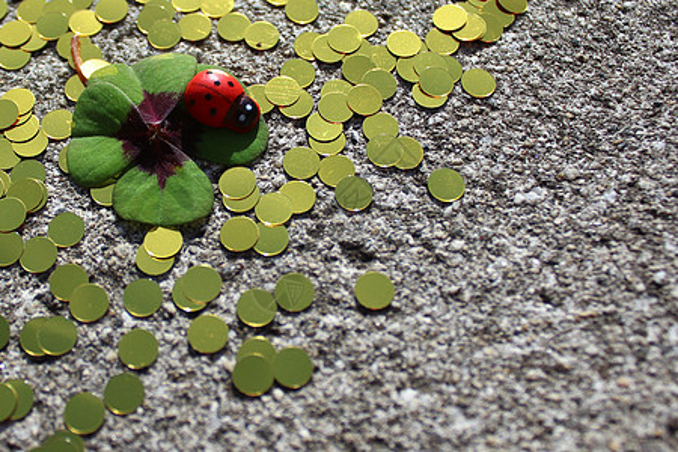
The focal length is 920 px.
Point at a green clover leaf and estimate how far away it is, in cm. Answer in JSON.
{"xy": [152, 140], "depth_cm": 15.0}
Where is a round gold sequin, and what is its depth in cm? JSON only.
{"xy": [85, 413], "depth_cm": 13.5}
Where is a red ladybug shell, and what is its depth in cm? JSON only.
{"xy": [211, 97], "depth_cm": 14.8}
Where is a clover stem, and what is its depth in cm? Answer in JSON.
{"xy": [77, 58], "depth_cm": 16.3}
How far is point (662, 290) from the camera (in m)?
0.14
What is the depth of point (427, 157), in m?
0.15
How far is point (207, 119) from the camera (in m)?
0.15
